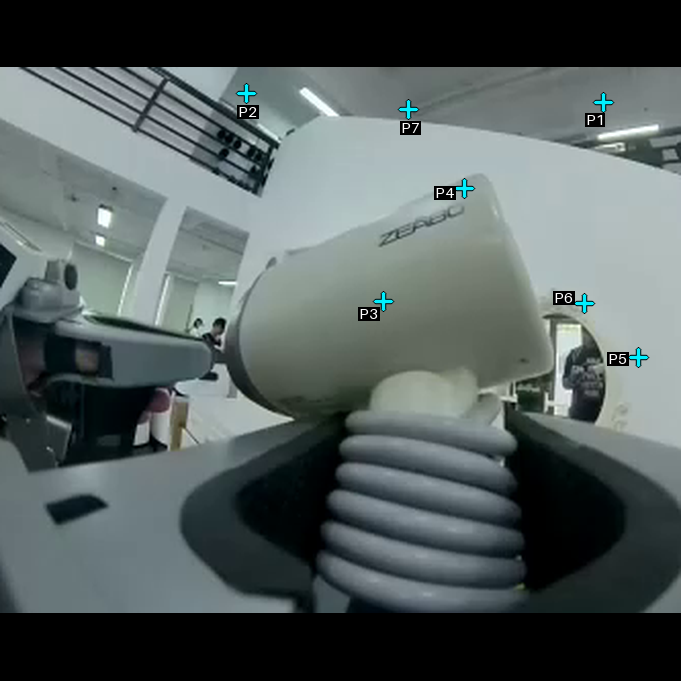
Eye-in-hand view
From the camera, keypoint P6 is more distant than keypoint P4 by 0.87 m.
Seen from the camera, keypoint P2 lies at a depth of 3.83 m.
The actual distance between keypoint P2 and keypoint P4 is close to 5.43 m.
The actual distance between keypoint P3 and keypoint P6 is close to 1.26 m.
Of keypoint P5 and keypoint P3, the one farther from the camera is keypoint P5.
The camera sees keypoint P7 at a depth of 4.73 m.
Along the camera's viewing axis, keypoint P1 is 2.75 m out.
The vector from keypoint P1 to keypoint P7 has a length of 3.65 m.
